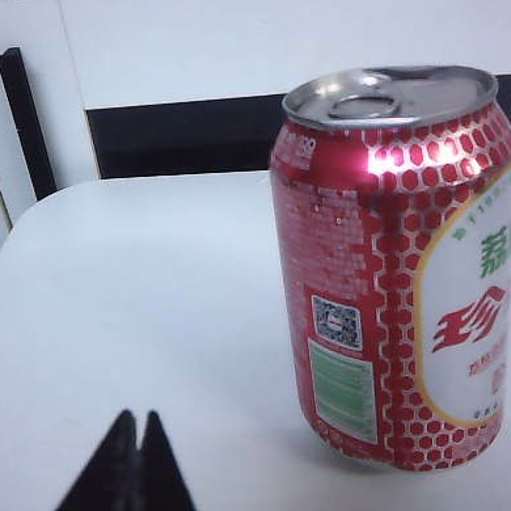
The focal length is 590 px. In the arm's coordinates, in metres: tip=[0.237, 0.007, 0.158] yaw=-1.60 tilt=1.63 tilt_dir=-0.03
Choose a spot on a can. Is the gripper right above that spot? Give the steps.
Can: pixel (395, 157)
Where the gripper would land: below the image
Gap right in the image ≈ 0.057 m
Gap up in the image ≈ 0.063 m
Image right, in the arm's axes = (cos(yaw), sin(yaw)) = (cos(-1.60), sin(-1.60)) = (-0.029, -1.000)
Image up, in the arm's axes = (-sin(yaw), cos(yaw)) = (1.000, -0.029)
Move = gap right × image right + gap up × image up = 0.057 × (-0.029, -1.000) + 0.063 × (1.000, -0.029) = (0.061, -0.059) m
Goal = tip + move = (0.237, 0.007) + (0.061, -0.059) = (0.298, -0.052) m
Length of the move = √(0.061² + (-0.059)²) = 0.085 m
Lined up (within 0.02 m)? 0.085 ≥ 0.02, so no
